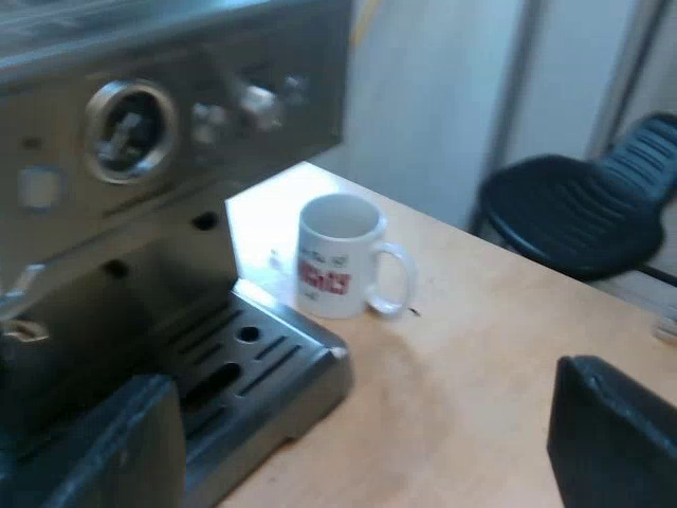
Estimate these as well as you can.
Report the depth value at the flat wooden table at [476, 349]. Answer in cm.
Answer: around 58.8 cm
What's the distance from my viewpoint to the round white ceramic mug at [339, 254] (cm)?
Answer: around 55.5 cm
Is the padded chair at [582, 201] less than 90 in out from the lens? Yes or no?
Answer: yes
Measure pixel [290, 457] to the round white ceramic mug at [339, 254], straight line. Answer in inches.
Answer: around 6.9 in
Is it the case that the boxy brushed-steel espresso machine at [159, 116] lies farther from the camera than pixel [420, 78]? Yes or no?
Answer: no
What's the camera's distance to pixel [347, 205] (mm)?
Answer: around 611 mm
